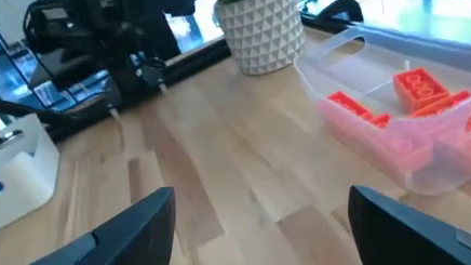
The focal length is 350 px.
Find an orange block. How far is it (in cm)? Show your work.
Pixel: (418, 90)
Opposite edges: (399, 96), (434, 79)
Size in pixels = √((434 − 399)² + (96 − 79)²) = 39 px
Real size ≈ 4.0 cm
Depth = focal length × real size / size in pixels = 350 × 4.0 / 39 = 35.9 cm
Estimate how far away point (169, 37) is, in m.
1.020
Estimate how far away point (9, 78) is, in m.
3.478
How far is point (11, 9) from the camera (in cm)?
293.4
